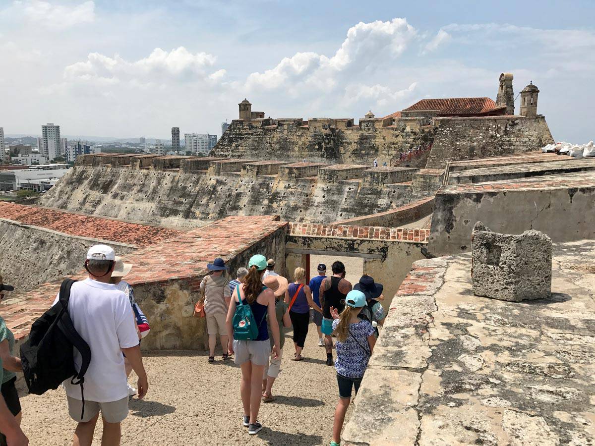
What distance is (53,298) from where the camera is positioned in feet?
19.6

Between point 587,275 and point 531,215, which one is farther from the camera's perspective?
point 531,215

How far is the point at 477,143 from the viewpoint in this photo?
2295cm

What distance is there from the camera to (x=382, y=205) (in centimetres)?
1603

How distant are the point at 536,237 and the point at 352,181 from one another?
1319 centimetres

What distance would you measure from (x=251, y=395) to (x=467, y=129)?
22.4m

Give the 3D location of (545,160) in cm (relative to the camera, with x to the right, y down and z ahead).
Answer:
(585, -148, 1123)

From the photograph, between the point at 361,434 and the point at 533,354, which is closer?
the point at 361,434

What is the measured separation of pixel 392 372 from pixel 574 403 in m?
0.96

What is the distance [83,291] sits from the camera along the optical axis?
2.64 metres

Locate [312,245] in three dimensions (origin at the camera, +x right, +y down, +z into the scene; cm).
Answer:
(27, 42, 880)

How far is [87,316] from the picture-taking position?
262 cm

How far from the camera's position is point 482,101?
30172 mm

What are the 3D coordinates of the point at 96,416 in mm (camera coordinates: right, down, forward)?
(-1214, 1166, 2879)

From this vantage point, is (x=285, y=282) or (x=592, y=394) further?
(x=285, y=282)

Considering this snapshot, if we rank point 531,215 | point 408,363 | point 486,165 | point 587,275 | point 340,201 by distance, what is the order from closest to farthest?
1. point 408,363
2. point 587,275
3. point 531,215
4. point 486,165
5. point 340,201

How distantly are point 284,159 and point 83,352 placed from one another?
2847cm

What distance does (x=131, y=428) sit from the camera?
393 cm

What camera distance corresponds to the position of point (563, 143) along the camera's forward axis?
44.4 ft

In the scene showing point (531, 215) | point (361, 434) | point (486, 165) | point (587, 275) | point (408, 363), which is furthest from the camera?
point (486, 165)

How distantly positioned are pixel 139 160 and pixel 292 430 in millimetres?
23167

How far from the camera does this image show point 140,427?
13.0 feet

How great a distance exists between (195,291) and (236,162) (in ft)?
50.0
